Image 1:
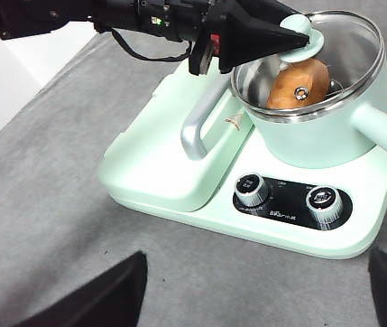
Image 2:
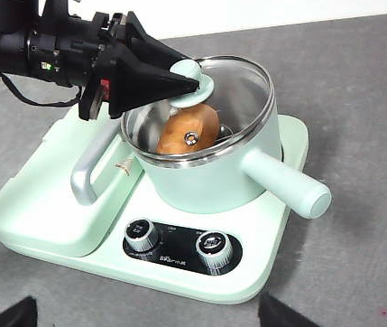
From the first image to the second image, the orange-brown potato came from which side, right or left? Right
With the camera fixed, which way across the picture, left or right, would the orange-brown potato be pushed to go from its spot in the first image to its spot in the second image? Left
